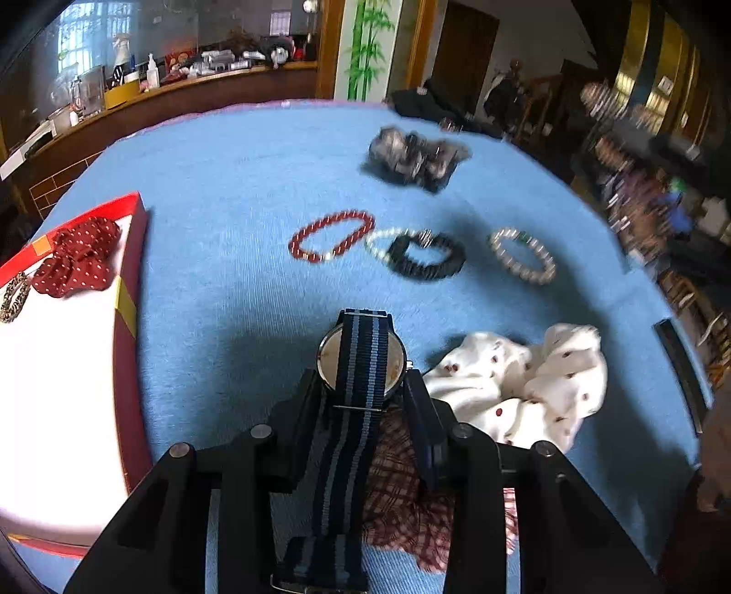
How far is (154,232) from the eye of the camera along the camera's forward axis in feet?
0.613

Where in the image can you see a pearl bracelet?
(522, 256)

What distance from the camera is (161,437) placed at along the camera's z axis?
0.334 ft

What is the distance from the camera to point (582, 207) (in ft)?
1.175

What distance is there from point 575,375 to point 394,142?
0.240m

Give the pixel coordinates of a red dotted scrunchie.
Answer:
(76, 261)

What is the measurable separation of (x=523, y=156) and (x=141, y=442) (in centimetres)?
69.5

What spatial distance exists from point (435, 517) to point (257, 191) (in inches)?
10.70

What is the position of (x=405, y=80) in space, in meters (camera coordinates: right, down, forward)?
(0.123, -0.663, 0.622)

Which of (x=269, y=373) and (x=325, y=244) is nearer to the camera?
(x=269, y=373)

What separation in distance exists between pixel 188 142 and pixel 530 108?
321.7cm

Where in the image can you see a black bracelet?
(424, 256)

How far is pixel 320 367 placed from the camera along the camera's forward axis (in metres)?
0.112

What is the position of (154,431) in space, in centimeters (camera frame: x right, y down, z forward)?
(-10.6, 6.3, 10.2)

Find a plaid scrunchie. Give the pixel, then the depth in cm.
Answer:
[401,494], 8.9 cm

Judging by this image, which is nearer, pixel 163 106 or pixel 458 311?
pixel 458 311

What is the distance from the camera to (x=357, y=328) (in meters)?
0.117

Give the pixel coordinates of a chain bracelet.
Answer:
[14, 297]

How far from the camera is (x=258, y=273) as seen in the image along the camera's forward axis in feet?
0.568

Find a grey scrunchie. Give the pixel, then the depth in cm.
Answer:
[413, 158], 24.1 cm

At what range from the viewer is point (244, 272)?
0.564 ft

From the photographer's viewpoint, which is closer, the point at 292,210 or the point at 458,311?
the point at 458,311

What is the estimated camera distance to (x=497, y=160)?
0.396m
